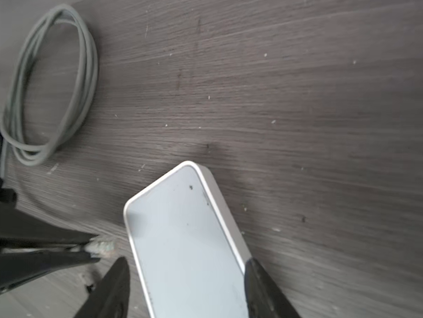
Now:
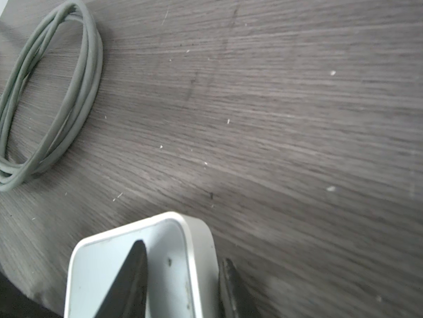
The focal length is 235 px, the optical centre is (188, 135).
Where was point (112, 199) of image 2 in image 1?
[138, 170]
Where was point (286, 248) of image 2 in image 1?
[255, 160]
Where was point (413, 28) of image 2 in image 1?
[302, 22]
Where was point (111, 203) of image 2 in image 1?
[138, 173]
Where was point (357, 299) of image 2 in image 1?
[293, 172]
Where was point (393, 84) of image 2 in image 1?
[296, 56]
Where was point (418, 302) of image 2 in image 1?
[318, 162]
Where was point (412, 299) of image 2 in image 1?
[316, 162]
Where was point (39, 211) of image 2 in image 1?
[77, 198]
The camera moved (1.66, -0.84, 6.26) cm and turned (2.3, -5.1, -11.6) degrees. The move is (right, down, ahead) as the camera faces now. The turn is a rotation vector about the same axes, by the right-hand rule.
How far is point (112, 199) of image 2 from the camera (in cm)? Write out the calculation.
Match in image 1: (138, 170)
Lens distortion: small, but non-square pixels can throw off triangulation
Depth ~ 15.1 cm
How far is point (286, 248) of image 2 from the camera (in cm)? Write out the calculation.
Match in image 1: (255, 160)
Lens distortion: small, but non-square pixels can throw off triangulation
Depth ~ 9.1 cm
